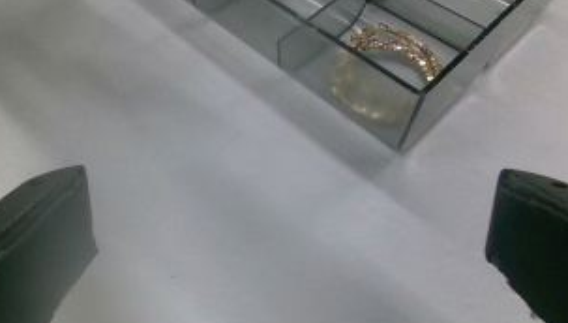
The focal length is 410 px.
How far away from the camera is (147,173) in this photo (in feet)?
0.527

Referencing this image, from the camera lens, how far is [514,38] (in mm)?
188

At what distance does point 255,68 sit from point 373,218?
86mm

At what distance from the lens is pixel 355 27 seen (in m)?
0.196

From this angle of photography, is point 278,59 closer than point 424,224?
No

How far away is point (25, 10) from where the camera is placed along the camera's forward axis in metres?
0.213

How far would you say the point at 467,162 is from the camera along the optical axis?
0.530ft

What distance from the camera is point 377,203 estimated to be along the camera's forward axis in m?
0.153

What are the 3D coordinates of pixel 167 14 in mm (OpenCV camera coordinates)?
(-61, -77, 208)

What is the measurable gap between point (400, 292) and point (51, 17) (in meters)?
0.215

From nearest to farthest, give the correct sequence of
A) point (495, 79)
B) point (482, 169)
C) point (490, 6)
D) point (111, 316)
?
1. point (111, 316)
2. point (482, 169)
3. point (495, 79)
4. point (490, 6)

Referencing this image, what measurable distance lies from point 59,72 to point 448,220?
0.184 meters

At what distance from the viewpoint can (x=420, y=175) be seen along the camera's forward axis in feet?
0.521

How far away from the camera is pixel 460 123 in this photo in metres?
0.171

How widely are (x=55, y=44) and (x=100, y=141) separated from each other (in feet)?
0.234

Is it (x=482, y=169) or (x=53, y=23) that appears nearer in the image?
(x=482, y=169)

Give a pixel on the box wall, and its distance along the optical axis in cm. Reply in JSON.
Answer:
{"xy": [342, 87], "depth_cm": 15.1}

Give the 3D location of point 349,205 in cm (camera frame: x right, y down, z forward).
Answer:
(2.4, 1.6, 15.3)

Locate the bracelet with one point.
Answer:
[403,47]
